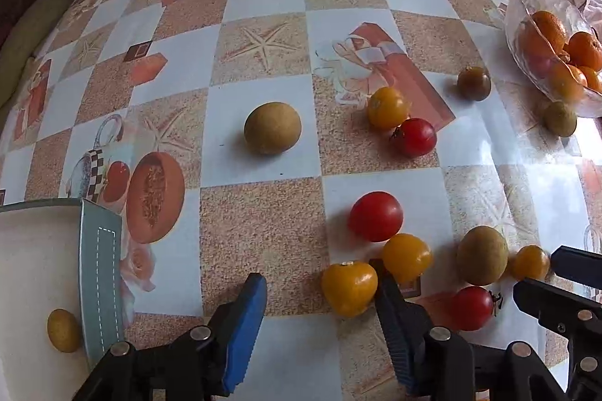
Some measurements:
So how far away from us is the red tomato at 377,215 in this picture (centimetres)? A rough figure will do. 12 centimetres, roughly.
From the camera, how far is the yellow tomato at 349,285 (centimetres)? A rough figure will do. The depth is 11 centimetres.
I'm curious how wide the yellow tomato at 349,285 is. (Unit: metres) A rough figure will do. Looks like 0.02 metres.
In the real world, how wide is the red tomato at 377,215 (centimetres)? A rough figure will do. Maybe 2 centimetres.
